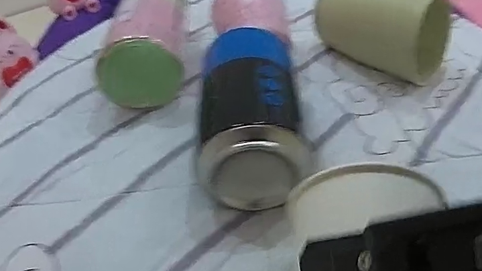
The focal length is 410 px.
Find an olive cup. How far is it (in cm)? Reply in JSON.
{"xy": [387, 29], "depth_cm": 27.9}
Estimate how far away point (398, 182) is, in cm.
15.6
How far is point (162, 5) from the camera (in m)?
0.31
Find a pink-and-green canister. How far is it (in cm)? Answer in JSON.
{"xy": [146, 49], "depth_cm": 26.8}
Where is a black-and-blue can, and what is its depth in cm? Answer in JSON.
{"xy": [250, 119], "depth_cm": 19.9}
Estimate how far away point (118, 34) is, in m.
0.27
